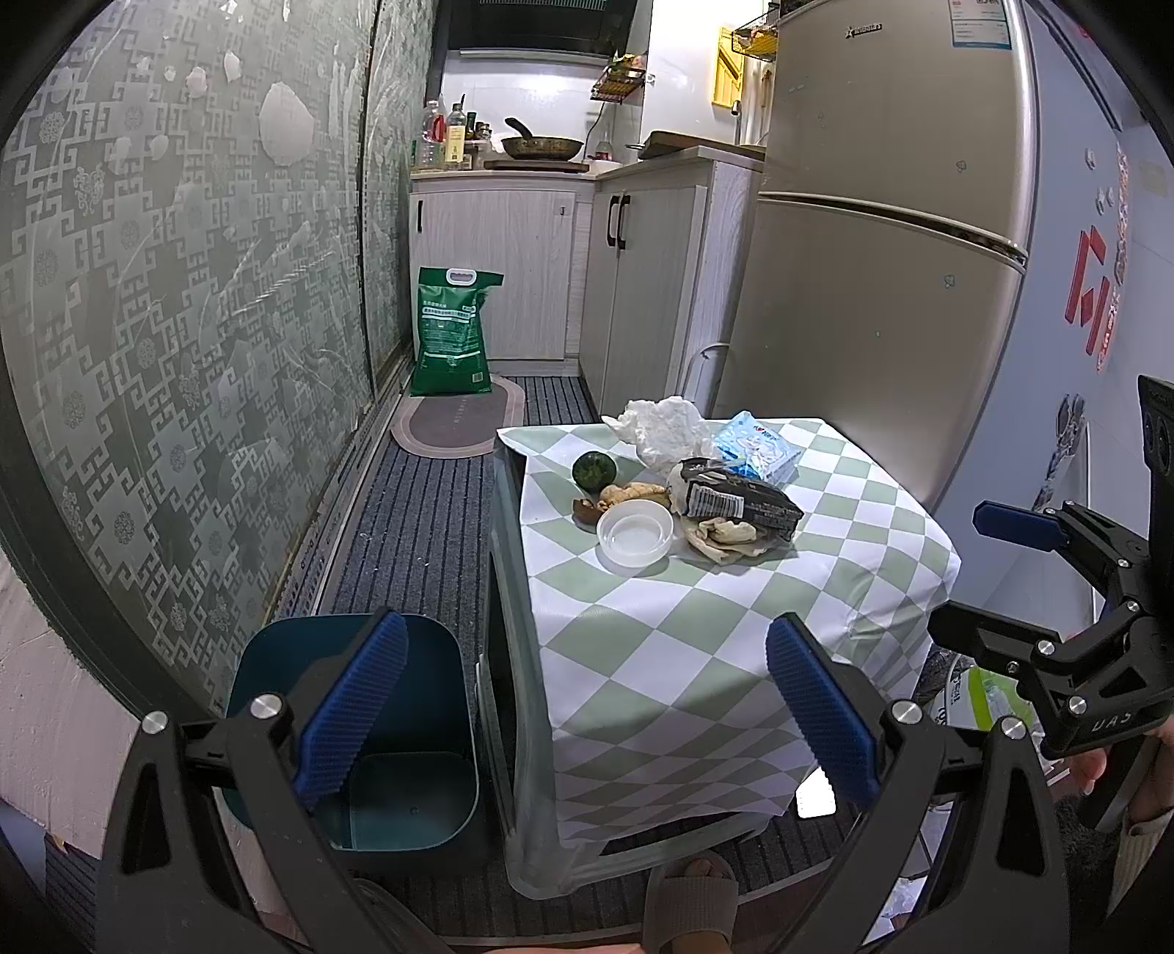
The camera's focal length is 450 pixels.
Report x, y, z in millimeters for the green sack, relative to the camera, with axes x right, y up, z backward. (-413, 488, -1315)
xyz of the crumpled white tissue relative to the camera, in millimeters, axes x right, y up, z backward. (55, 38, -300)
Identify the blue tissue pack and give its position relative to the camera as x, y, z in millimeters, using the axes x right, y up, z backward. (126, 28, -312)
